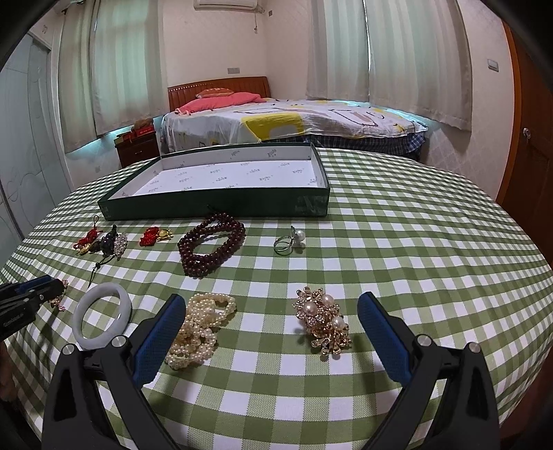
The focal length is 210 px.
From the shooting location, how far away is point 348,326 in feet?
0.394

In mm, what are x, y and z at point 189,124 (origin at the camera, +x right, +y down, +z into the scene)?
(-455, -646, 1028)

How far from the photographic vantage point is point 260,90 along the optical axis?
95.22 inches

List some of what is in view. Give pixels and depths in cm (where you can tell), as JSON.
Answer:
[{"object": "pearl ring", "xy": [288, 240]}, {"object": "gold pearl brooch", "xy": [323, 320], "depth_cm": 11.6}, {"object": "pearl strand", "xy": [198, 327]}]

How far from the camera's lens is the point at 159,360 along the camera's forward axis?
0.232 feet

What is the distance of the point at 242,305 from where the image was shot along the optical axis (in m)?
0.146

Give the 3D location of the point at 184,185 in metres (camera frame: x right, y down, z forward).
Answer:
(-0.144, -0.089, 0.331)

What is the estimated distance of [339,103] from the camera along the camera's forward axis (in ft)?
5.080

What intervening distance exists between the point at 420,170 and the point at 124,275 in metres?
0.553

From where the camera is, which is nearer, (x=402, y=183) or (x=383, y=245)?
(x=383, y=245)

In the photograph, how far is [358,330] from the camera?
0.122m

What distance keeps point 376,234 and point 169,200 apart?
0.235 m

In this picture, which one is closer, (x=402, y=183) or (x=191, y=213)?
(x=191, y=213)

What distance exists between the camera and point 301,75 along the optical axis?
6.247 feet

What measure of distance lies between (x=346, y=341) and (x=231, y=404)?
0.253 ft

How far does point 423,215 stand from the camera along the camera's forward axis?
0.225m

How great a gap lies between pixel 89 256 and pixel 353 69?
206.7 centimetres
